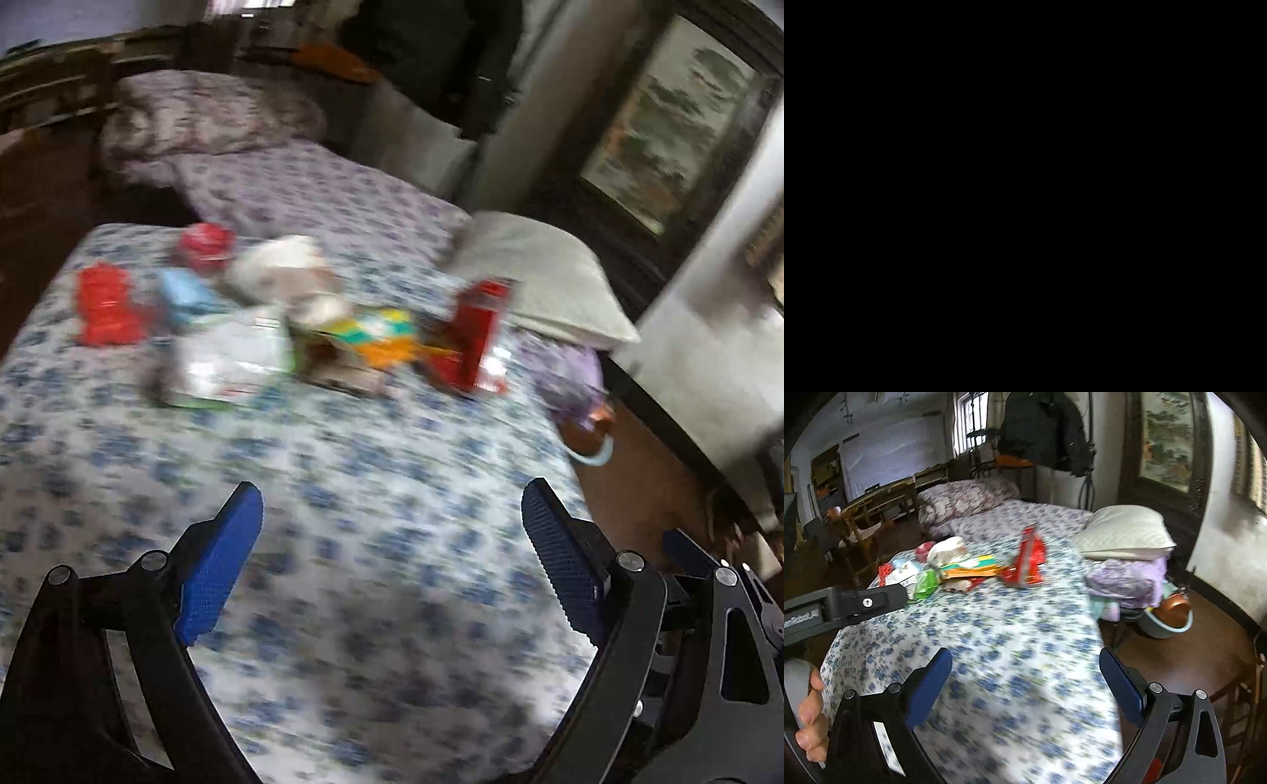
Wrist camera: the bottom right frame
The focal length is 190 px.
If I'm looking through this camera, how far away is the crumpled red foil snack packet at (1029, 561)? About 28.6 cm.
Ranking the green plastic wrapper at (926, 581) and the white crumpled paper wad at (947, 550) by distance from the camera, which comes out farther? The white crumpled paper wad, I'd say.
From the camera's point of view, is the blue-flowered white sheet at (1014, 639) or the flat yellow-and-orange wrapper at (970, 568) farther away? The flat yellow-and-orange wrapper lies farther out.
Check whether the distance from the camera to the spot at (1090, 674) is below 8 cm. no
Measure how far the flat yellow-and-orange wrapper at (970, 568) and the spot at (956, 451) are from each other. It's about 313.7 cm.
